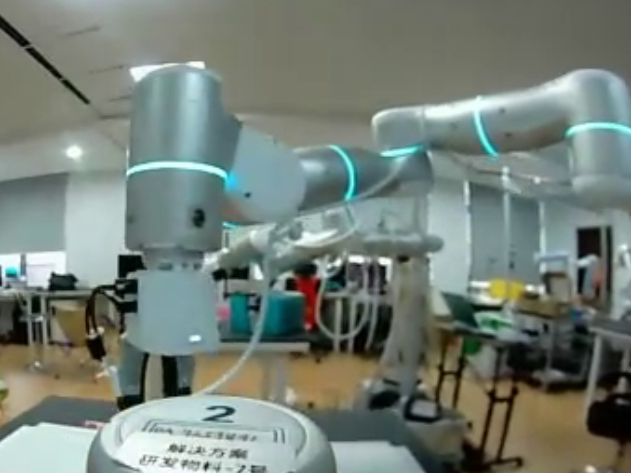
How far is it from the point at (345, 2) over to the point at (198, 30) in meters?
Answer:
0.99
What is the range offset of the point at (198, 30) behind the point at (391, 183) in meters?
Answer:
1.70
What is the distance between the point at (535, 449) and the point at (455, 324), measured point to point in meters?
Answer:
1.03
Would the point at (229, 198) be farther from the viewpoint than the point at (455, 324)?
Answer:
no
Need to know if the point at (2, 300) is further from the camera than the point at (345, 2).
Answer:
yes
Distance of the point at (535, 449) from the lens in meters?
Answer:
2.04
